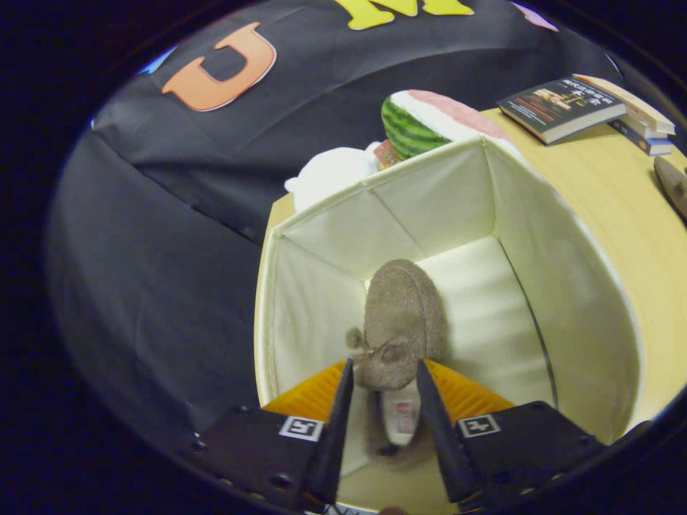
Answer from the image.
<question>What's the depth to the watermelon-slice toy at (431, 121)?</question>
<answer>Roughly 221 mm</answer>
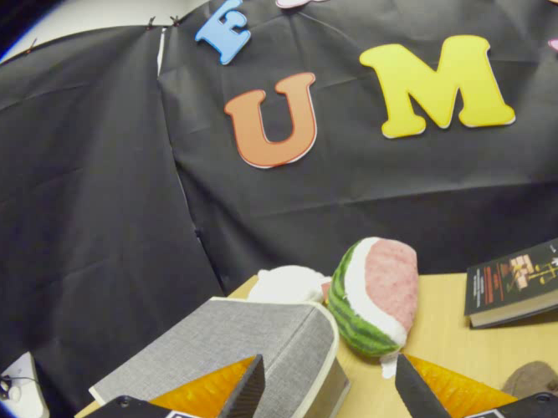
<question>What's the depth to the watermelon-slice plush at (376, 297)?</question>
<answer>Roughly 351 mm</answer>
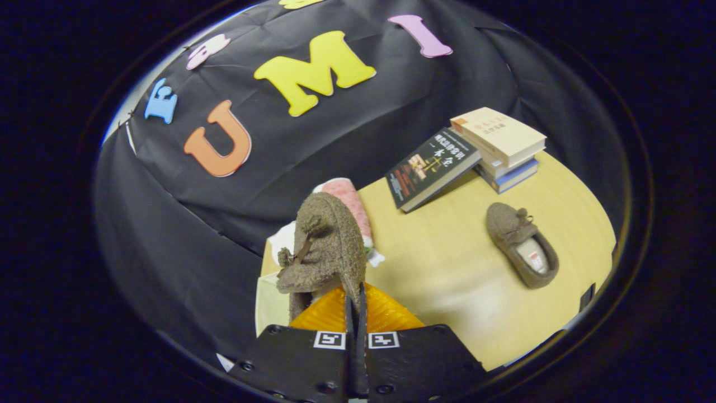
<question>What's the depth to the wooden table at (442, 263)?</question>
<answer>Roughly 348 mm</answer>
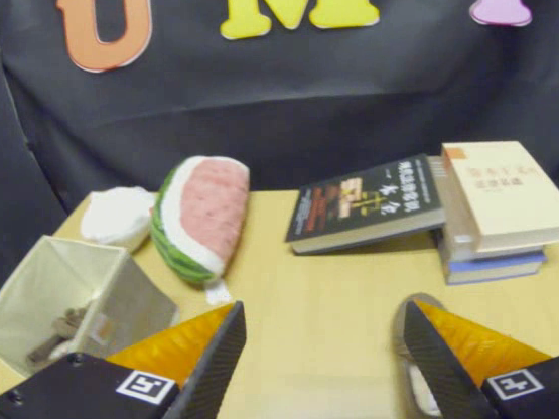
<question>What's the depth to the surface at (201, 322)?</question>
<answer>Roughly 132 mm</answer>
